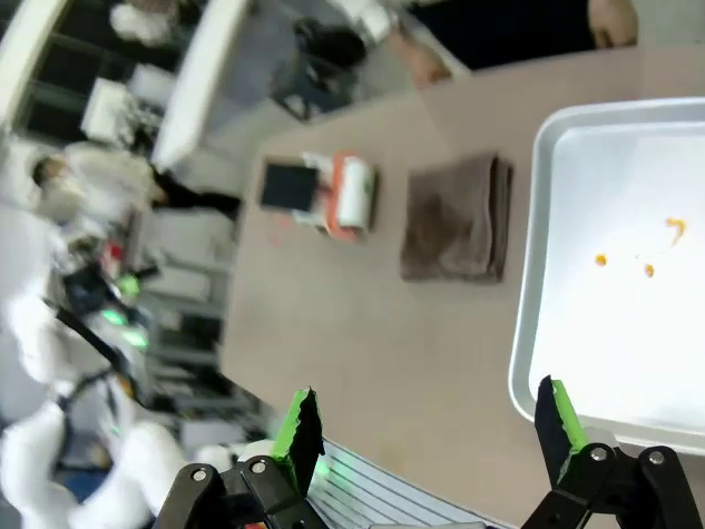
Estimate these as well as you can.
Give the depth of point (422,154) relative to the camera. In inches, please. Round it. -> roughly 23 in
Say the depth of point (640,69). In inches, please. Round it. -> roughly 14 in
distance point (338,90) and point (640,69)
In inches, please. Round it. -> roughly 79 in
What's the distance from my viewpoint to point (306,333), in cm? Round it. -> roughly 72 cm
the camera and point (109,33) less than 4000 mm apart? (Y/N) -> N
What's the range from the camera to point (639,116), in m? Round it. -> roughly 0.35 m
